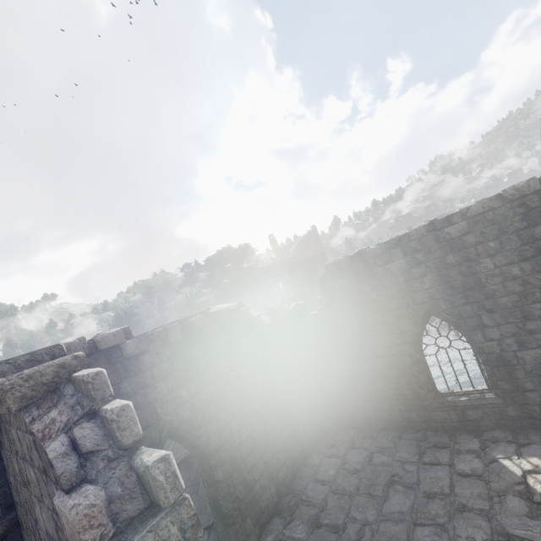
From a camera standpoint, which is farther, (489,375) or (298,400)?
(298,400)

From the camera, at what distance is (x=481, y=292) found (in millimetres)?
8250

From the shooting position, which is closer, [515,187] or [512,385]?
[515,187]

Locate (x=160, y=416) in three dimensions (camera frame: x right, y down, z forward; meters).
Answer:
(-2.75, 3.64, 6.75)

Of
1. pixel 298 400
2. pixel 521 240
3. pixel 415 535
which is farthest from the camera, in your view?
pixel 298 400

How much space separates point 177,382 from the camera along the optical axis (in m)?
7.41

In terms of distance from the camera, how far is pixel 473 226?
8109 millimetres

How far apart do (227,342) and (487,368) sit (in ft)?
27.2

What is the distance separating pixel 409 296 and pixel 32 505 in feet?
32.9

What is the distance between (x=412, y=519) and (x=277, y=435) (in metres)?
4.34

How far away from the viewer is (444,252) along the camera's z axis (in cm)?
862

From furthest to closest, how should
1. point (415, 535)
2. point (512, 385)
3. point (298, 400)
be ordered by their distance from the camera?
point (298, 400), point (512, 385), point (415, 535)

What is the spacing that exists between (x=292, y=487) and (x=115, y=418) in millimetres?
9278

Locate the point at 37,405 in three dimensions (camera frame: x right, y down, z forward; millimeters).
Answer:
(-2369, 1372, 2752)

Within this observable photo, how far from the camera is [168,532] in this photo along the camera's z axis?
214 centimetres

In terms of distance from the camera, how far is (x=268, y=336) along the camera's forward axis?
35.5ft

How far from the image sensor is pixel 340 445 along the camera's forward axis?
10.4 metres

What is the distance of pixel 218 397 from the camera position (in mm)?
8203

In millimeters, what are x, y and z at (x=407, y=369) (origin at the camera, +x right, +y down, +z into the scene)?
(4967, 3592, 9781)

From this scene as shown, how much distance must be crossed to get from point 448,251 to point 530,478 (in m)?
6.11

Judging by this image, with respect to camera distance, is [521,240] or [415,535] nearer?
[415,535]

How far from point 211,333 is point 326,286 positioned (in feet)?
16.3

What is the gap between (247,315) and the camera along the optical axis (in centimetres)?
1031
